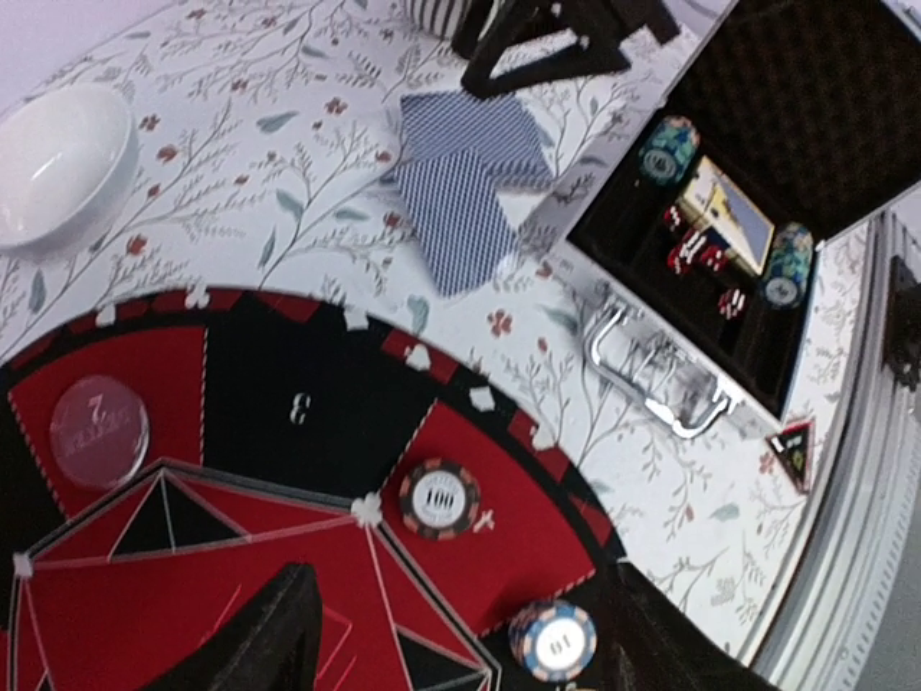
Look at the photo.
tool tip to the metal-edged rectangular case located at (800,94) along axis: 0.270 m
the metal-edged rectangular case located at (800,94) sideways distance from gripper: right: 0.261 m
Fingers up or down in cam image for the metal-edged rectangular case located at (800,94): up
